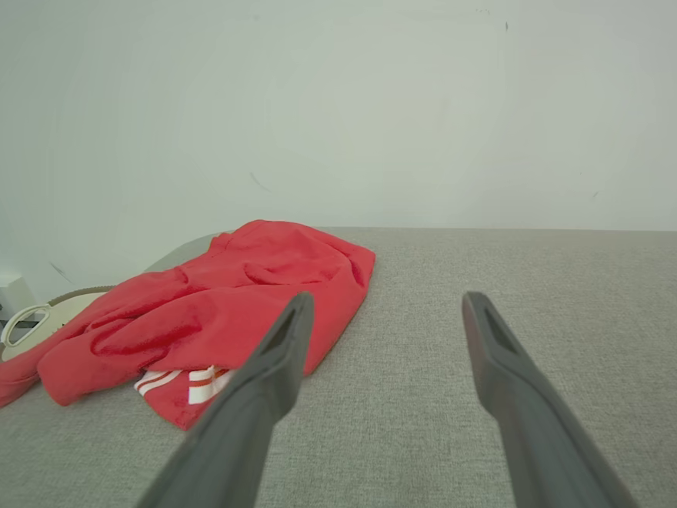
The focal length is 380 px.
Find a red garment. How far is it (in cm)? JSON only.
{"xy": [179, 322], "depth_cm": 24.2}
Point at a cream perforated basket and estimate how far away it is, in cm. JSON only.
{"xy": [63, 309], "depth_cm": 68.1}
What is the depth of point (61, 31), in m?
0.539
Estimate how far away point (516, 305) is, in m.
0.293
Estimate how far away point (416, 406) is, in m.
0.217
